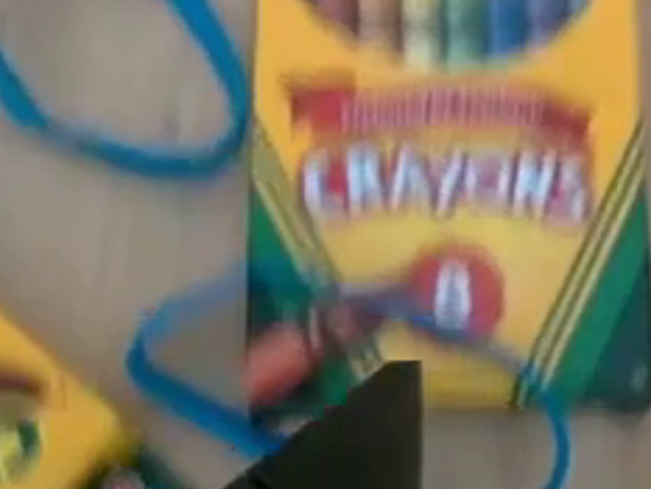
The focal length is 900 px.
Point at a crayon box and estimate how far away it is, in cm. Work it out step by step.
Location: (448, 138)
Endpoints: (258, 117), (641, 117)
Size in pixels = 641 - 258 = 383 px
Real size ~ 6.9 cm
Distance = focal length * real size / size in pixels = 900 * 6.9 / 383 = 16.2 cm
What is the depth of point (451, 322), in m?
0.153
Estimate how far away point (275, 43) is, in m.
0.161
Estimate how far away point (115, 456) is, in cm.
14.5
